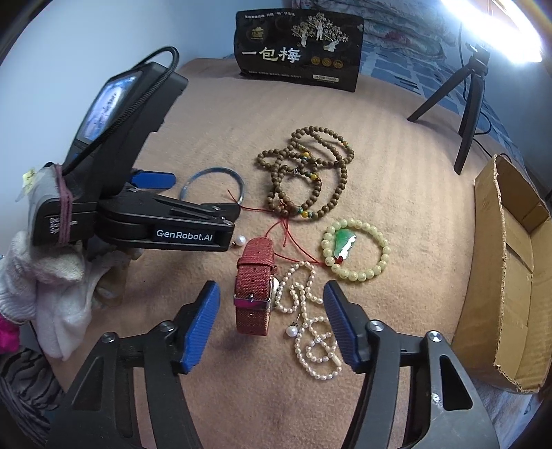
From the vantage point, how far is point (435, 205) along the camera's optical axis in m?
0.184

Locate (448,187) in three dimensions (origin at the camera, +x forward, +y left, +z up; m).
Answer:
(0.196, -0.224, 0.053)

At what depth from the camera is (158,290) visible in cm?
16.8

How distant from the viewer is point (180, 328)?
74mm

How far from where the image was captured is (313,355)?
0.134m

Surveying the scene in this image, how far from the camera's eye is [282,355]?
0.448 ft

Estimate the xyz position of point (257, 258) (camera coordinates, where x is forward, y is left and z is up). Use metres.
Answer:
(0.122, 0.008, -0.017)

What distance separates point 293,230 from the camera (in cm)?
18.5

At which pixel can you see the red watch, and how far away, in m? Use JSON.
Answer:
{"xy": [255, 285], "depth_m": 0.112}

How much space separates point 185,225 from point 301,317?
0.105 m

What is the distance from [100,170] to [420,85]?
68.2 centimetres

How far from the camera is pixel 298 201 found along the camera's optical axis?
0.652ft

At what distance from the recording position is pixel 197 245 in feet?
0.400

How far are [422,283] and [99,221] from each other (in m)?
0.237

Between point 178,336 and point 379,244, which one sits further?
point 379,244

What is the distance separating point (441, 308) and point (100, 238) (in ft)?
0.838

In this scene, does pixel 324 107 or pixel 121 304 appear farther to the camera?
pixel 324 107
